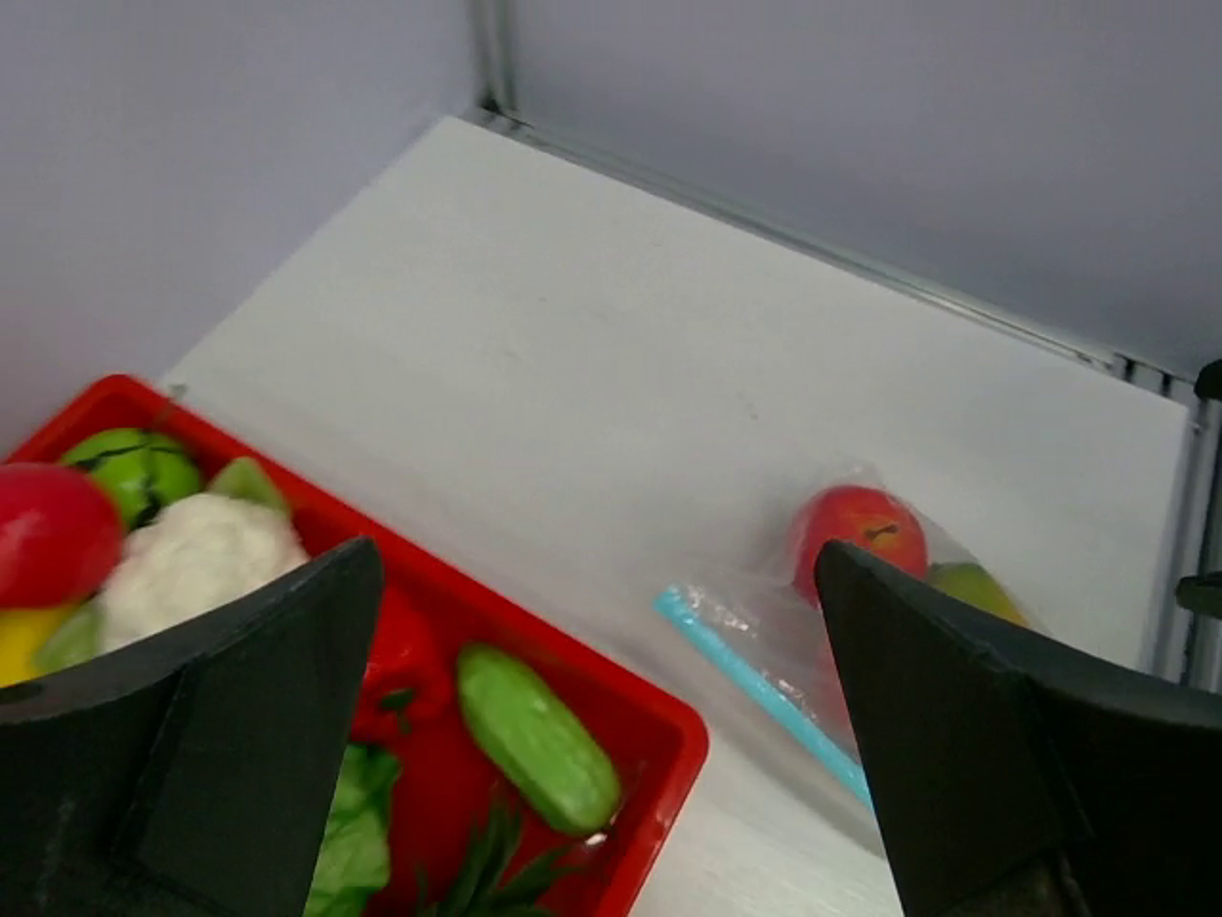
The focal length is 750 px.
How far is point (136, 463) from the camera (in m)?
0.436
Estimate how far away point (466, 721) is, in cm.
41.5
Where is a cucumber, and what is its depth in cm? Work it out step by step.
Pixel: (520, 725)
Opposite edges: (461, 656), (607, 822)
Size in pixels = sqrt((607 - 461)^2 + (822 - 656)^2) = 221 px
Physical size: about 12.0 cm
Distance from the camera = focal length * physical size / size in pixels = 750 * 12.0 / 221 = 40.7 cm
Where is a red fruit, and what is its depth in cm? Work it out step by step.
Pixel: (62, 530)
Opposite edges: (62, 469), (62, 602)
Size in pixels = 602 - 469 = 133 px
Physical size: about 7.0 cm
Distance from the camera = focal length * physical size / size in pixels = 750 * 7.0 / 133 = 39.5 cm
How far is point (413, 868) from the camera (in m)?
0.396
